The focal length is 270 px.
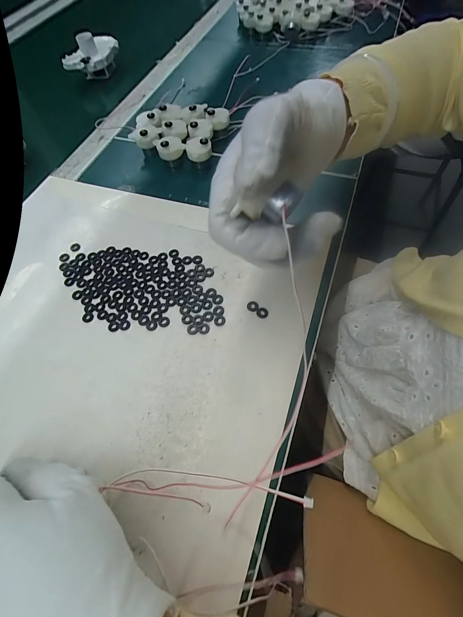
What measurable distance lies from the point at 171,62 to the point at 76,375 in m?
0.56

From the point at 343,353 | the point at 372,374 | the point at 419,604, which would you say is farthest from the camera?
the point at 343,353

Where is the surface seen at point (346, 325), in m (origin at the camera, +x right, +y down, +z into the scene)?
(0.144, 0.021, 0.345)

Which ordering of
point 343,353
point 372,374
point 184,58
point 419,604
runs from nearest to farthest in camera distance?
point 419,604
point 372,374
point 343,353
point 184,58

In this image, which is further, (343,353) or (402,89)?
(343,353)

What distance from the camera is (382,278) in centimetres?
37.5

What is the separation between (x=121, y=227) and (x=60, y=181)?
13.2cm

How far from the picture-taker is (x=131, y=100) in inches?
17.19

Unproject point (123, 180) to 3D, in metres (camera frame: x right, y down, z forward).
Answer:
(-0.142, -0.168, 0.360)

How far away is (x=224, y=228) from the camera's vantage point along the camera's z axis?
0.16 meters

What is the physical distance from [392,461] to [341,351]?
136 mm

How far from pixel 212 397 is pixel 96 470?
0.330ft

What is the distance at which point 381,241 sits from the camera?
3.536 ft

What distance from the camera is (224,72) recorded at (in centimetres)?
46.5

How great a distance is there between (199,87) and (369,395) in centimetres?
51.3

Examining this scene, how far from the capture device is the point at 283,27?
47.4 cm

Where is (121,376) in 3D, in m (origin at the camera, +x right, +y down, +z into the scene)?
(-0.097, 0.060, 0.242)

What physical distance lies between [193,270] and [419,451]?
25.1cm

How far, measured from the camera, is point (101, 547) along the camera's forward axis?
13.2 centimetres

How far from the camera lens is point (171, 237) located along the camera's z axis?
1.001 feet

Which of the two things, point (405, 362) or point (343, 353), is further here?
point (343, 353)

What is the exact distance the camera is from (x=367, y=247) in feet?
3.62

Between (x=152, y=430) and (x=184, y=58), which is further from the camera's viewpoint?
(x=184, y=58)
